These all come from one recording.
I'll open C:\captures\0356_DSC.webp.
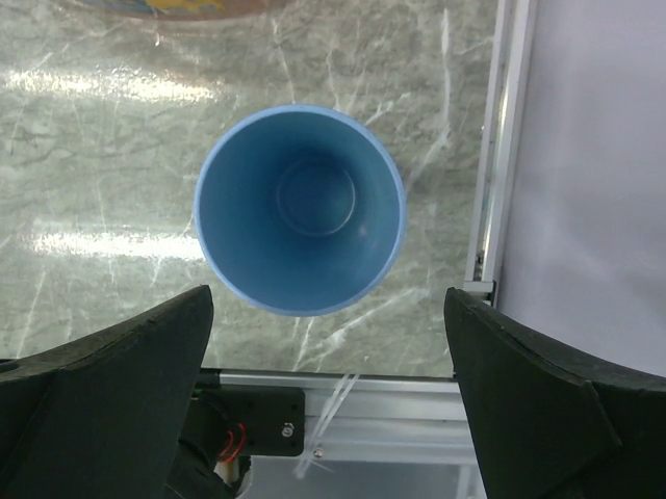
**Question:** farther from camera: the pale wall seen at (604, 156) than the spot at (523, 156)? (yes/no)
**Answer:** No.

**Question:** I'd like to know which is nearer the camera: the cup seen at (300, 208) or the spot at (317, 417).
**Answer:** cup seen at (300, 208)

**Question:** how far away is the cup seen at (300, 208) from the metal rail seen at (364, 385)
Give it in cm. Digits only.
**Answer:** 18.5

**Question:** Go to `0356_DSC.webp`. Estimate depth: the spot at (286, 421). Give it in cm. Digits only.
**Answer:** 38.1

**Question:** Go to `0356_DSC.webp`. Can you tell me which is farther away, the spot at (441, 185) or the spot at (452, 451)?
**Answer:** spot at (452, 451)

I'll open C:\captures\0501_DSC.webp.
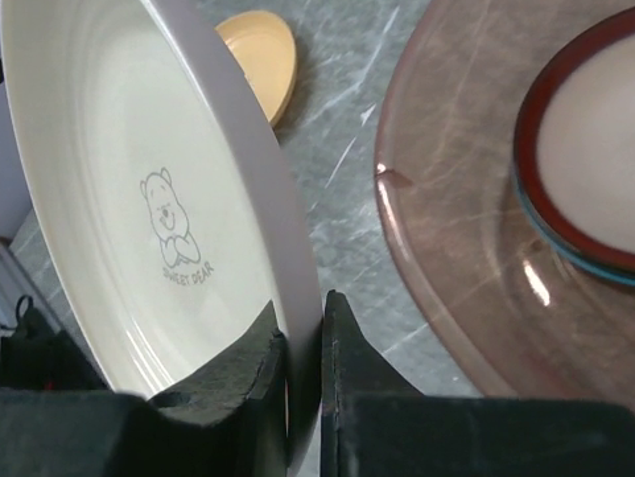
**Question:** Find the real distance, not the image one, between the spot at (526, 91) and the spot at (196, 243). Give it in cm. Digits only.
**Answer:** 36.0

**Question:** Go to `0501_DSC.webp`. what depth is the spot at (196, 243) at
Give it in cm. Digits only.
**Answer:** 18.6

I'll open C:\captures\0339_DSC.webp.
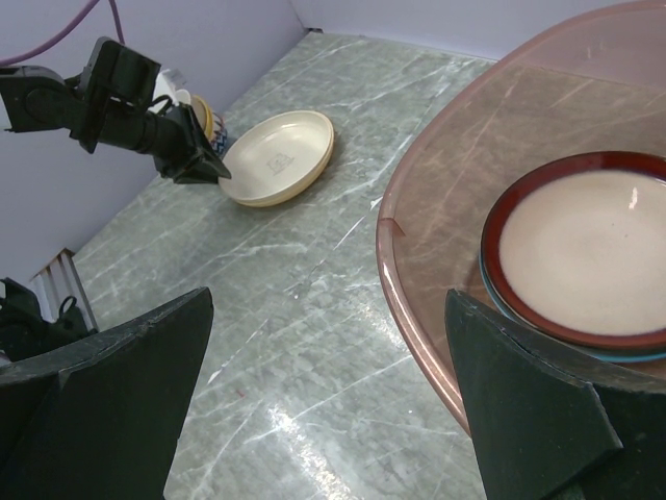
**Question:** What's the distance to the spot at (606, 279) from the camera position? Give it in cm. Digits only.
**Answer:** 36.1

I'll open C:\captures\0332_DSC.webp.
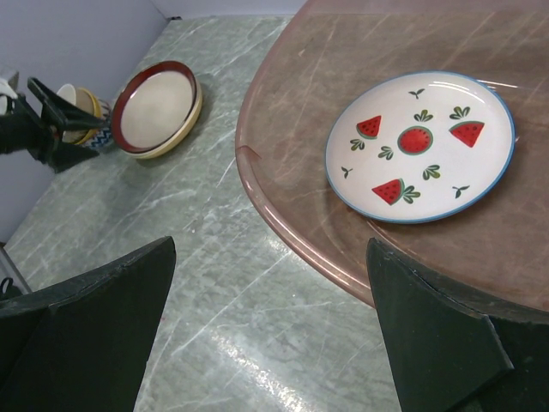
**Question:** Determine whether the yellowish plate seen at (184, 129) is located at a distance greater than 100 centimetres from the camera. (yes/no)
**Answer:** No.

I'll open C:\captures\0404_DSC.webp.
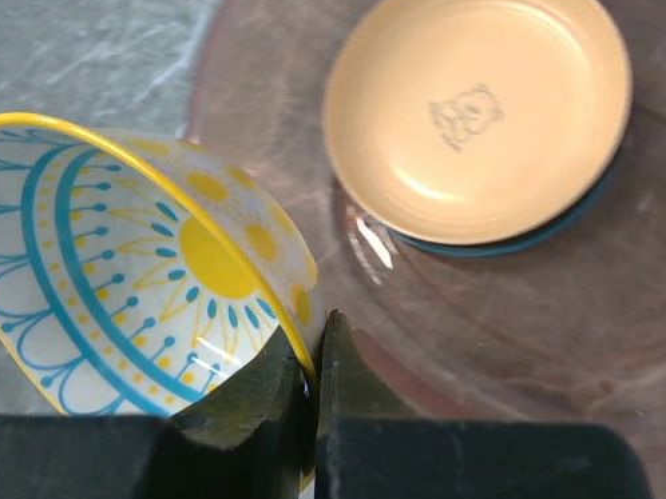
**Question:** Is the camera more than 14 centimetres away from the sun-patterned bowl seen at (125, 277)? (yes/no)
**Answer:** Yes.

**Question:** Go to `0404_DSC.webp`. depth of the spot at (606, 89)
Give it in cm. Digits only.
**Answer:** 32.7

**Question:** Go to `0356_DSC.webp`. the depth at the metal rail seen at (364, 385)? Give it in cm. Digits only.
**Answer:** 38.1

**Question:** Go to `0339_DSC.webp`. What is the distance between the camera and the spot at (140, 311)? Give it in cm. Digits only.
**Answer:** 63.2

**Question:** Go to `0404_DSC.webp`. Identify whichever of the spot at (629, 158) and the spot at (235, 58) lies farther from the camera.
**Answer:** spot at (235, 58)

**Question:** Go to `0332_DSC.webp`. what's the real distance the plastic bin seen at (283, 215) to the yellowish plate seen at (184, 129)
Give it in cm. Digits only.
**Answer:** 40.1

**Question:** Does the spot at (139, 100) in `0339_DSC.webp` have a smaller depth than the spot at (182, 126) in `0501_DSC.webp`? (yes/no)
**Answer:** No.

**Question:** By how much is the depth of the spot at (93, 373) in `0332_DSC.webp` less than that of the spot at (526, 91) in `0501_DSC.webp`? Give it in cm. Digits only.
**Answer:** 35.3

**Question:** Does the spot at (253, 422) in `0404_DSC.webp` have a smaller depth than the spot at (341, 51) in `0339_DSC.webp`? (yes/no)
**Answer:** Yes.

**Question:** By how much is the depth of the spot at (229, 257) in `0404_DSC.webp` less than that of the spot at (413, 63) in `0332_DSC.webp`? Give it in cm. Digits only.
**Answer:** 29.2

